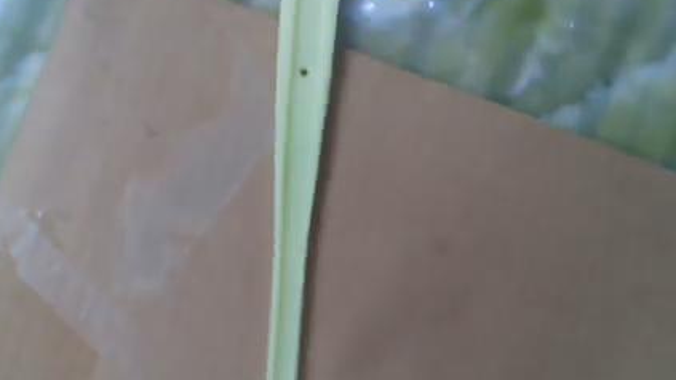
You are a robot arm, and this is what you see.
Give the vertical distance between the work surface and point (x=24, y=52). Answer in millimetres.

0

